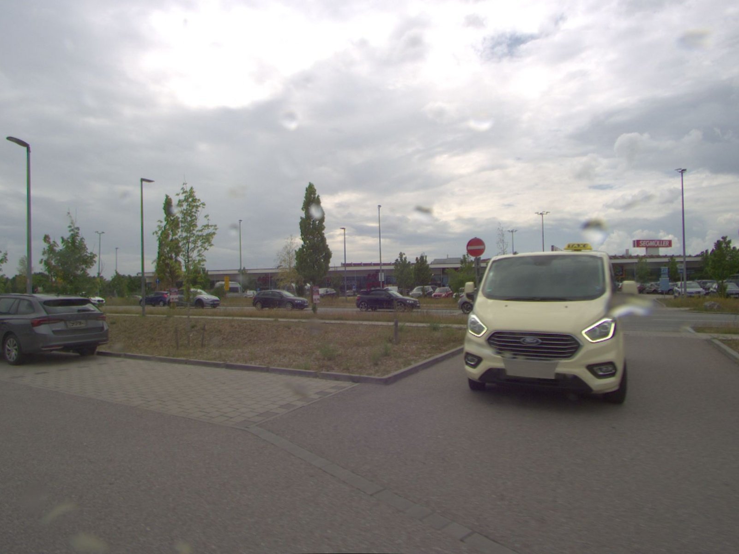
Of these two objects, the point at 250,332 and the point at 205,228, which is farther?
the point at 250,332

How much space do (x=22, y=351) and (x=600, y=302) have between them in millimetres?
10733

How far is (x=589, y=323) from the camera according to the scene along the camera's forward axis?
5.42 meters

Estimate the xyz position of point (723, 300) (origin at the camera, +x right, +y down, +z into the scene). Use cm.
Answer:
(2385, 157, 3185)

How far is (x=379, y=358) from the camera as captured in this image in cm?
882

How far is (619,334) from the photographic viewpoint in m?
5.45

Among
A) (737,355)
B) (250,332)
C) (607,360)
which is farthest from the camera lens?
(250,332)

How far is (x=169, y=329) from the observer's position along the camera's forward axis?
67.7 ft

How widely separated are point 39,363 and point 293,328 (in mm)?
8942

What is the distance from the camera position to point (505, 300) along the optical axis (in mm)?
6073

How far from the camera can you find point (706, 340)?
40.1 feet

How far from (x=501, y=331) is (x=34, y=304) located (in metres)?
9.45

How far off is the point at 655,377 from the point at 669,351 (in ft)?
12.1

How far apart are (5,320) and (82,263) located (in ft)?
38.2

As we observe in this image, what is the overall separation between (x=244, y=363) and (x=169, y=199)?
22.6 m

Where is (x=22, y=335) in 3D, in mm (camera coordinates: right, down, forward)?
(-7172, 1158, 8994)

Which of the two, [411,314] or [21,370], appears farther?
[411,314]

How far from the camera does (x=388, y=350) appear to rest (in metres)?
9.91

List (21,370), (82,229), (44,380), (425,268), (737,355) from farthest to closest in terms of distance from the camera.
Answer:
(425,268) → (82,229) → (737,355) → (21,370) → (44,380)

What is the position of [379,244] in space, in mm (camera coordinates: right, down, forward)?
(1133, -3533, 51745)

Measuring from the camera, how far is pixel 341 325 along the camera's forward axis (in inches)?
679

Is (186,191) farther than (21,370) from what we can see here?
Yes

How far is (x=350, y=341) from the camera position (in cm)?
1229
